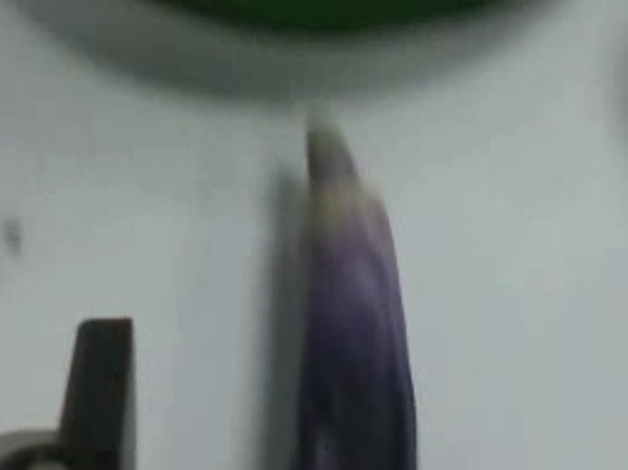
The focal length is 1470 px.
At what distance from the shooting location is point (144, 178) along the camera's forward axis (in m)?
0.404

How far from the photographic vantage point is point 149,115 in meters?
0.408

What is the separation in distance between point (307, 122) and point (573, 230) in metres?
0.078

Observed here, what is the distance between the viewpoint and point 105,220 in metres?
0.400

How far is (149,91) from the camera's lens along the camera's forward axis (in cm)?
40.9

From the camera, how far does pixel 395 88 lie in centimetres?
41.4

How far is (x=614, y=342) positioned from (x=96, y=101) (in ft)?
0.507

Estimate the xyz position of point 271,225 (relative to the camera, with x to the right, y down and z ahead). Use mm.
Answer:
(-12, -3, 403)

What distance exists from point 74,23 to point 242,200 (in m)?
0.071

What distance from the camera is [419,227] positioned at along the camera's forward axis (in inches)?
15.96

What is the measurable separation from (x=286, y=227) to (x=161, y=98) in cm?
5.1

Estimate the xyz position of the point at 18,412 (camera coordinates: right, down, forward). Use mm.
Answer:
(-77, 46, 387)

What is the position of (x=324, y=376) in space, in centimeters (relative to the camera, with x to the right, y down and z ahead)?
(0.3, 3.4, 36.6)

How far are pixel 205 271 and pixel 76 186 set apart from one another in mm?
43

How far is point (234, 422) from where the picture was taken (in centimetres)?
39.0

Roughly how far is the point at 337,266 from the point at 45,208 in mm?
86

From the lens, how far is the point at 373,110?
412mm

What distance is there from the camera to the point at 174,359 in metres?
0.393
